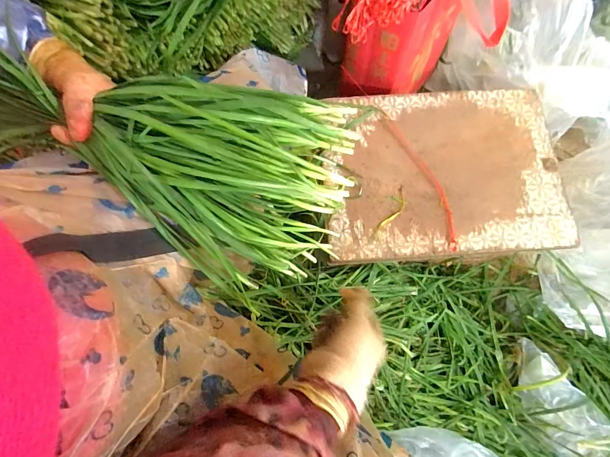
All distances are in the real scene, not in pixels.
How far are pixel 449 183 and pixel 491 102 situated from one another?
0.193m

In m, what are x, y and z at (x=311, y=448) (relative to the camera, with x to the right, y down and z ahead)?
(0.006, 0.180, 0.259)

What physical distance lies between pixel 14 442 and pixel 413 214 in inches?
21.21

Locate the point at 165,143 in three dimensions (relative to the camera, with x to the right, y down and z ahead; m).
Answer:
(-0.144, -0.088, 0.328)

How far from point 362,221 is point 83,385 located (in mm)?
437

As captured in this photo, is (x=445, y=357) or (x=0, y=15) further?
(x=445, y=357)

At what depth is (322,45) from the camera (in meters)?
0.946

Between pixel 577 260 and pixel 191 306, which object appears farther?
pixel 577 260

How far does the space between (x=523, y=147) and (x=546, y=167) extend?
0.055 metres

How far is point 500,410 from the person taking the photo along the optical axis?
2.246 feet

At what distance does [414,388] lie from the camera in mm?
625

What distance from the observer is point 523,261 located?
79.2 centimetres

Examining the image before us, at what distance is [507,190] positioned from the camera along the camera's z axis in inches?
22.45

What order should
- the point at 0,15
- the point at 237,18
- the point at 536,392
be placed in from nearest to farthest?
1. the point at 0,15
2. the point at 237,18
3. the point at 536,392

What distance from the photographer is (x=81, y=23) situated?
42.0cm

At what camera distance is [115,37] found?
1.499 ft

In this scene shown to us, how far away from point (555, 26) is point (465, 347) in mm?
736

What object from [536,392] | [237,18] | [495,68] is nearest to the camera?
[237,18]

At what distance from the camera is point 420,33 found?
0.572 meters

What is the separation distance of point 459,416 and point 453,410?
24 millimetres

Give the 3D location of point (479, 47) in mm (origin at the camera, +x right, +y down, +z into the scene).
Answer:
(436, -450, 794)

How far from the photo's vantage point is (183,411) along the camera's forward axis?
32.6 cm

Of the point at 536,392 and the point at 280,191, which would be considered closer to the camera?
the point at 280,191
